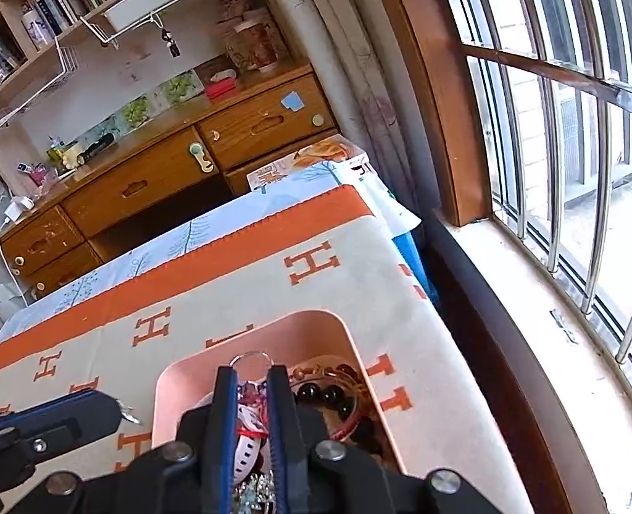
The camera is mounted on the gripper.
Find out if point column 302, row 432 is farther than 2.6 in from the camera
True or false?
true
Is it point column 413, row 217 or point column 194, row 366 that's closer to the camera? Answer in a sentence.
From the camera's viewpoint, the closer of point column 413, row 217 and point column 194, row 366 is point column 194, row 366.
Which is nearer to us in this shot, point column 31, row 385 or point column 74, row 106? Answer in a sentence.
Comparing point column 31, row 385 and point column 74, row 106, the smaller distance from the camera belongs to point column 31, row 385.
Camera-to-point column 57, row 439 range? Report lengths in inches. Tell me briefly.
Point column 57, row 439 sits 4.1 in from the camera.
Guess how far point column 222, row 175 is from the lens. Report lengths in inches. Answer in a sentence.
The distance from the camera to point column 222, row 175 is 39.2 in.
